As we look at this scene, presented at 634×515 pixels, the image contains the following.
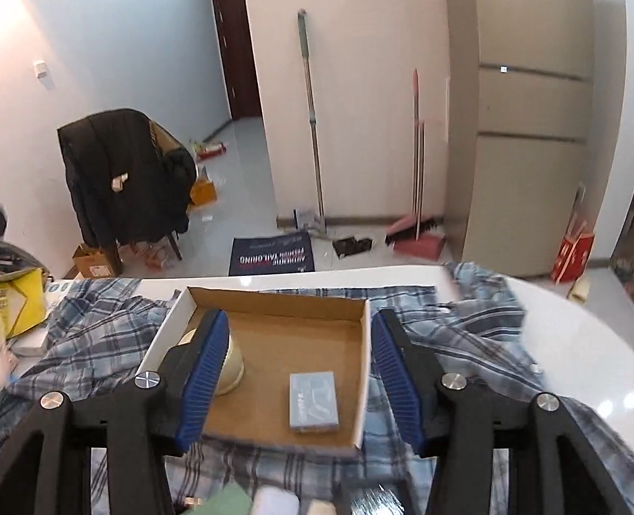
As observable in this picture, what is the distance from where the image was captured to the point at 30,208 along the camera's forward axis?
1.358 meters

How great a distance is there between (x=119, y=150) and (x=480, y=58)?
1483 mm

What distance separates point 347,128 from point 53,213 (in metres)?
1.755

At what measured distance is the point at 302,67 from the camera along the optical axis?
1.414 meters

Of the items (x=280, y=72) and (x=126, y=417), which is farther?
(x=280, y=72)

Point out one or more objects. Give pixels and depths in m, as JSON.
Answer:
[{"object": "plaid cloth", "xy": [89, 345], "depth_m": 0.374}]

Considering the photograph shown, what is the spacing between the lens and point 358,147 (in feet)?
5.303

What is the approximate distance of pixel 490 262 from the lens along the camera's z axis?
1386 millimetres

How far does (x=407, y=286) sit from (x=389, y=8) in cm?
137.1

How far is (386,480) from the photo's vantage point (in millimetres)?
254

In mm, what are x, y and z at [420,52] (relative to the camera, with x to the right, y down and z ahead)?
(494, -924, 1291)

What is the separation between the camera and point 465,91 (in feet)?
3.703

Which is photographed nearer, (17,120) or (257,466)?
(257,466)

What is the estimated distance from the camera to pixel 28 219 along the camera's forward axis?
134.7 centimetres

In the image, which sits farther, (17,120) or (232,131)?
(232,131)

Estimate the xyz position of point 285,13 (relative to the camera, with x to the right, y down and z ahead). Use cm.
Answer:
(-13.0, -112.1, 125.9)

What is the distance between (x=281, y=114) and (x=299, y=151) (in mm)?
218

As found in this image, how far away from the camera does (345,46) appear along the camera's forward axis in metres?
1.328
